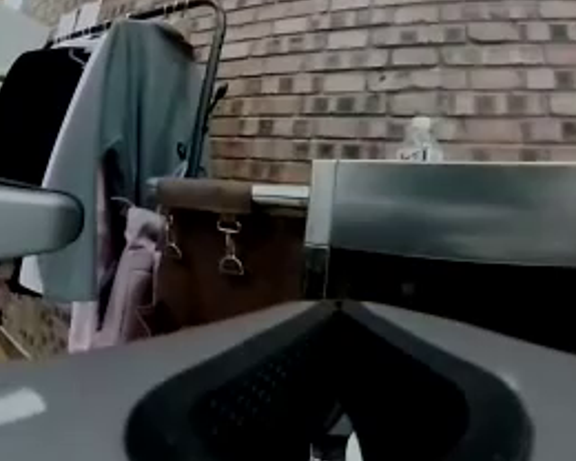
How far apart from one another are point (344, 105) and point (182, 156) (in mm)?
397

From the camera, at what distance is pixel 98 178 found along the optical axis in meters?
0.542

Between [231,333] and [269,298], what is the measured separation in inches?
11.09

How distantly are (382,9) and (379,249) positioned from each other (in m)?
0.730

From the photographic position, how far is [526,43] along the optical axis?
1.798 feet

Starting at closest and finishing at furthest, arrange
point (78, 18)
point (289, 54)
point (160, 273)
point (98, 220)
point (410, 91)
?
1. point (160, 273)
2. point (98, 220)
3. point (410, 91)
4. point (289, 54)
5. point (78, 18)

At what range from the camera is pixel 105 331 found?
0.593 metres

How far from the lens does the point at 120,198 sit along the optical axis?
610 mm

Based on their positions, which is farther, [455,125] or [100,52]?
[455,125]

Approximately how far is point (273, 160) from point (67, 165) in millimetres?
481

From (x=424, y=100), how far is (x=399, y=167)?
1.720 ft

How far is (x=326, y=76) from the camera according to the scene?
2.559 feet

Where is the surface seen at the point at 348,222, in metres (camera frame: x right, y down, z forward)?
(0.051, -0.006, 0.284)

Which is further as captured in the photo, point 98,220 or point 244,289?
point 98,220

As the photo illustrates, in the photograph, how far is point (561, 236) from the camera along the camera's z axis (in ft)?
0.645

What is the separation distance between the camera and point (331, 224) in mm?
294

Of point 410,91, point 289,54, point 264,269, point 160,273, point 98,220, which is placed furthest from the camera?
point 289,54

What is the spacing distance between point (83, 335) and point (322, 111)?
74.8 centimetres

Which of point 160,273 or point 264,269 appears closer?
point 264,269

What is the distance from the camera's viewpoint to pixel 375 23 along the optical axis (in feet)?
2.332

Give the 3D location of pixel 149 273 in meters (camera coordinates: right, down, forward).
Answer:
(-0.257, 0.087, 0.637)

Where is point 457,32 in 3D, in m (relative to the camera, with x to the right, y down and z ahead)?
(0.393, -0.449, 0.619)

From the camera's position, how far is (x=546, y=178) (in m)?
0.197
